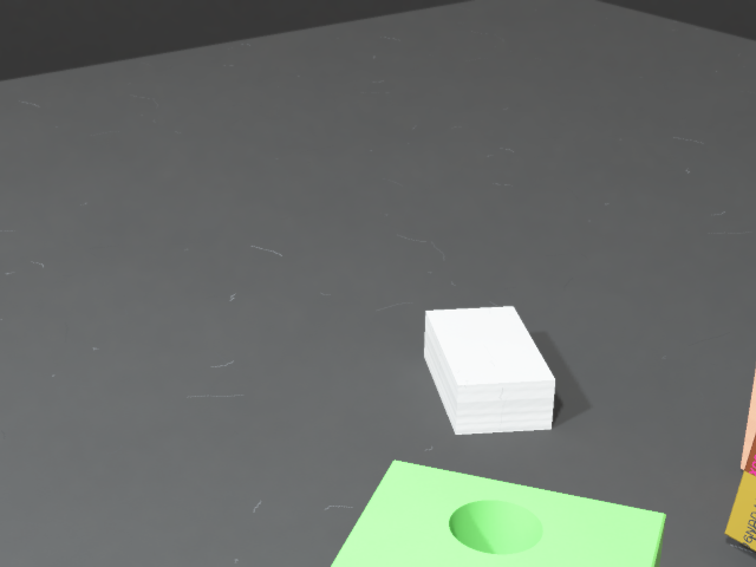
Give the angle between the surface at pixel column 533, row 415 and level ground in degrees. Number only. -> 90
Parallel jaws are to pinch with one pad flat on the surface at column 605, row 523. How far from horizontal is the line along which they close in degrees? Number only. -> 90
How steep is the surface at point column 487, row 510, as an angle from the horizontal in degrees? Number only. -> 90
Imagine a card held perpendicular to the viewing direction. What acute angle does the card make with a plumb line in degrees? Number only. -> 25
